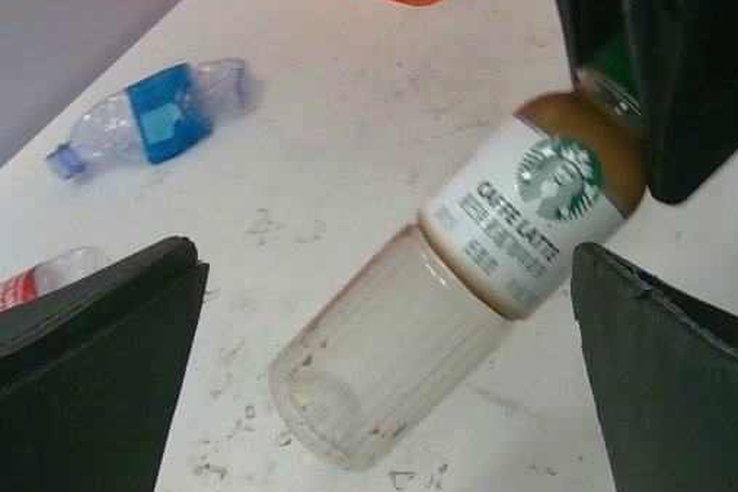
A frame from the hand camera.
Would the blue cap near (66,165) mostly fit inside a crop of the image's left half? yes
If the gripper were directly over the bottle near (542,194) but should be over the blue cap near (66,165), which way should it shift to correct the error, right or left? left
